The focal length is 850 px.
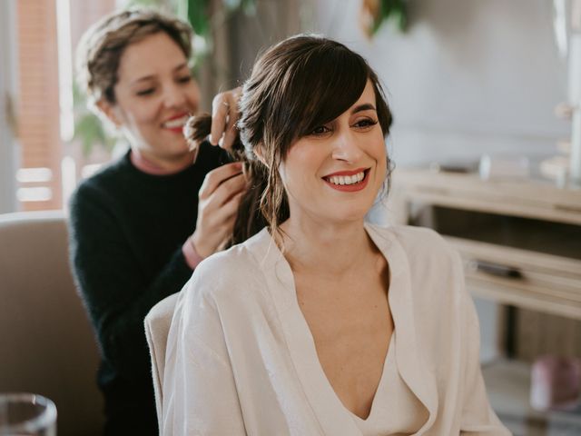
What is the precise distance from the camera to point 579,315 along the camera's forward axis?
210 cm

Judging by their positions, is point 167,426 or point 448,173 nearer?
point 167,426

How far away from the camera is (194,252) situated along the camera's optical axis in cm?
149

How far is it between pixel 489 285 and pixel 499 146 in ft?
2.19

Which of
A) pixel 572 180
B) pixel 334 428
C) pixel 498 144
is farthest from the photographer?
pixel 498 144

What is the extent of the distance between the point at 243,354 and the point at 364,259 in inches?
10.9

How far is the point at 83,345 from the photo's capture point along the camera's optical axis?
69.7 inches

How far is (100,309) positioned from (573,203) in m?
1.19

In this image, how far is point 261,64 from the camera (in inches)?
52.1

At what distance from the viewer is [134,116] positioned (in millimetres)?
1747

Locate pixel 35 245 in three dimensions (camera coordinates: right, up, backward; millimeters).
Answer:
(-523, -57, -1737)

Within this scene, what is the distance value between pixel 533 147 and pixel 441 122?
38cm

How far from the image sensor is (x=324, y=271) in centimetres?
136

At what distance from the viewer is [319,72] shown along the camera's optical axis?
1246 millimetres

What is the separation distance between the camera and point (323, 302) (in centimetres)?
135

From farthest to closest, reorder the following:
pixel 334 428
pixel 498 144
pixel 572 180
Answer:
pixel 498 144 → pixel 572 180 → pixel 334 428

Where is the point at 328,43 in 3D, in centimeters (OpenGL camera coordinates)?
(6, 27, -129)

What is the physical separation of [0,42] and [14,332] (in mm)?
1756

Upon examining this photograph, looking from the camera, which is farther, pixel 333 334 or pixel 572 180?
pixel 572 180

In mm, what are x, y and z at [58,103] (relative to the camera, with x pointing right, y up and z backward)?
(-963, 477, -3510)

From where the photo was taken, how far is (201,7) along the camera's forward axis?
3289mm

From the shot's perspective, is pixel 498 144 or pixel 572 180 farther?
pixel 498 144

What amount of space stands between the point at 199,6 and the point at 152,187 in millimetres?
1702
